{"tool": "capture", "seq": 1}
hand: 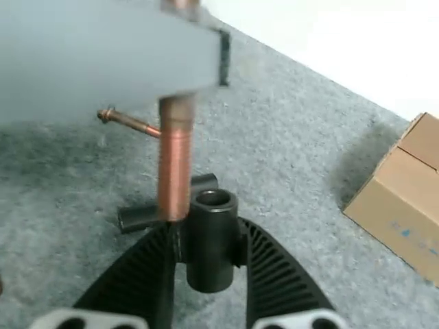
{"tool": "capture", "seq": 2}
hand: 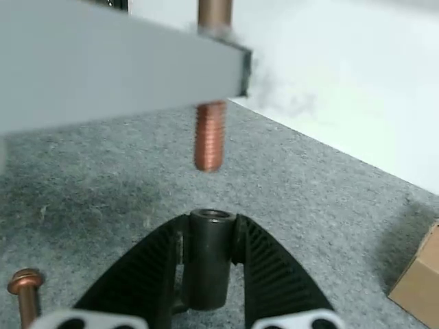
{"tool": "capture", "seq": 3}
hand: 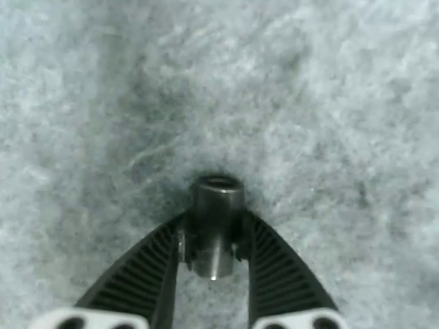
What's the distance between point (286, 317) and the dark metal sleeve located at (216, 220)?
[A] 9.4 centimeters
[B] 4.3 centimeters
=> [B]
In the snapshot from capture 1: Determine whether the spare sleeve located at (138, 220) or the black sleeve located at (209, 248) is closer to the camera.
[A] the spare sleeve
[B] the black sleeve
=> [B]
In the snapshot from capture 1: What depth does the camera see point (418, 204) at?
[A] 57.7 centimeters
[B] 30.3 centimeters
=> [B]
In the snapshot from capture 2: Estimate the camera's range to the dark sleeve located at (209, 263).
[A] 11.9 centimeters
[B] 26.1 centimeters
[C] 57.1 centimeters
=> [A]
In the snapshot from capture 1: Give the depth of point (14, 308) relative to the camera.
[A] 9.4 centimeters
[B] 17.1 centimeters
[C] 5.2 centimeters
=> [B]
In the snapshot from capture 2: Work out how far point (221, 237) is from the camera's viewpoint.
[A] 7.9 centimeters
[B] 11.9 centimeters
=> [B]
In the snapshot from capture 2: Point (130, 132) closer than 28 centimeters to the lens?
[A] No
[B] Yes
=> [A]
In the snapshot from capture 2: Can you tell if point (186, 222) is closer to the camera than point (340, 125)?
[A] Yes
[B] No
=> [A]
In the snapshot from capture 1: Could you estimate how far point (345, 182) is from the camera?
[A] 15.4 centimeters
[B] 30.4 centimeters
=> [B]
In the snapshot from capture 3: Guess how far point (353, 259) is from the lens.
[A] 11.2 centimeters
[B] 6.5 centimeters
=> [A]
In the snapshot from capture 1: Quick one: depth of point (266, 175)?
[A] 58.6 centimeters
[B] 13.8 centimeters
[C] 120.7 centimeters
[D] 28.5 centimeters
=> [D]
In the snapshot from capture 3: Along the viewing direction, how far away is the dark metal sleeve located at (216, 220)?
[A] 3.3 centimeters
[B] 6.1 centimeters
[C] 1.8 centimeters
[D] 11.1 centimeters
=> [D]
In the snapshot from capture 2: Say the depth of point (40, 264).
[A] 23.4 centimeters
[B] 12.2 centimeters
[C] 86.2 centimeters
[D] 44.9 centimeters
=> [A]
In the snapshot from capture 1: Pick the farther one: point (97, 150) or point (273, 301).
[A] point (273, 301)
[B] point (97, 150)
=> [B]
